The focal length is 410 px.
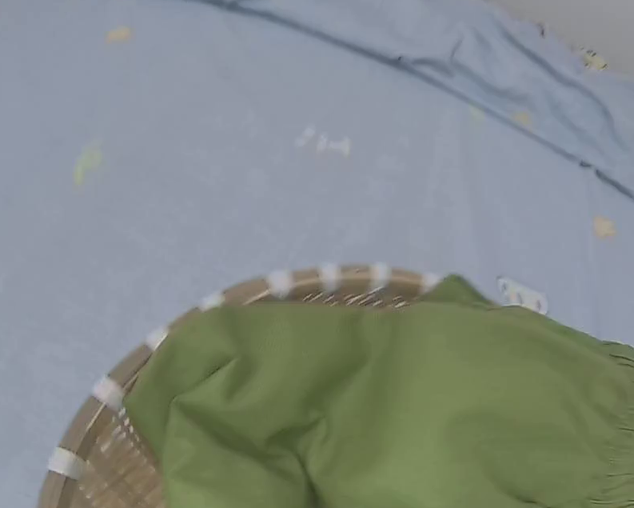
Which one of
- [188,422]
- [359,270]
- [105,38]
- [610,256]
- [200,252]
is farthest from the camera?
[105,38]

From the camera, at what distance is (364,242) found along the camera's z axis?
1.069 feet

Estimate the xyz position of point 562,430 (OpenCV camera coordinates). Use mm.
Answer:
(100, 72, 140)

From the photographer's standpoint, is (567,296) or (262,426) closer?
(262,426)

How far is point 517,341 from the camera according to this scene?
6.21 inches

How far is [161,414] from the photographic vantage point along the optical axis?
157 millimetres

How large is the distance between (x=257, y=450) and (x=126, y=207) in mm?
229

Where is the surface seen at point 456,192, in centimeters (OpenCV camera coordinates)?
(13.0, -6.2, 38.6)

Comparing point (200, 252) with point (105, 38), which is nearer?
point (200, 252)

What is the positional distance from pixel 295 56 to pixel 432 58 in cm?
17.0

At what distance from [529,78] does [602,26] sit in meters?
1.08

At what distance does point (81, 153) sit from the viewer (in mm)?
347

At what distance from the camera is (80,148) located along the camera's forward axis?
1.148 ft

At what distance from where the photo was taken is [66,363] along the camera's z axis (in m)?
0.23

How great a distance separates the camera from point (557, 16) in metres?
1.21

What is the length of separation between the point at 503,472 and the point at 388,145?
336 mm

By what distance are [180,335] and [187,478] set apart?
56 mm

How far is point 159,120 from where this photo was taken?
0.39 metres

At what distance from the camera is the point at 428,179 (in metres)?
0.39

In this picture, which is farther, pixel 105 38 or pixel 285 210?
pixel 105 38

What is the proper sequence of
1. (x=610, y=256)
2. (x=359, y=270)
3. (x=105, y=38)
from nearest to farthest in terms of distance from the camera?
(x=359, y=270) → (x=610, y=256) → (x=105, y=38)

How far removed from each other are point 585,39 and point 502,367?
1.57m

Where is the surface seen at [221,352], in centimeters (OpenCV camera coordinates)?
(-4.0, 3.9, 16.8)
